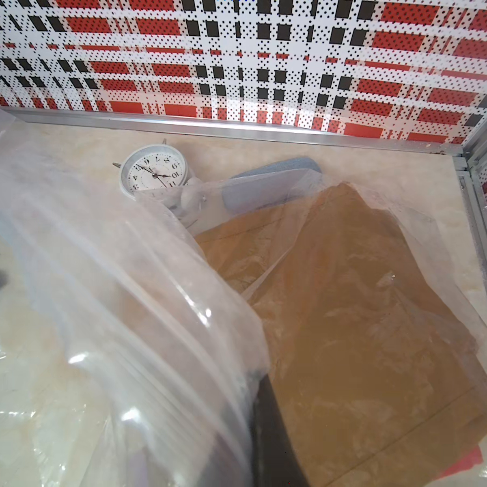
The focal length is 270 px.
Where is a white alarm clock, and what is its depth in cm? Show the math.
Position in the image: (154, 171)
Edge pixels: (121, 173), (186, 162)
Size in pixels = sqrt((186 - 121)**2 + (173 - 162)**2) = 66 px
Actual size ~ 10.2 cm
Depth = focal length * actual size / size in pixels = 270 * 10.2 / 66 = 41.7 cm
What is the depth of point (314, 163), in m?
0.491
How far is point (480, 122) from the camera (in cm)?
46.9
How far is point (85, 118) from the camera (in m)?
0.568
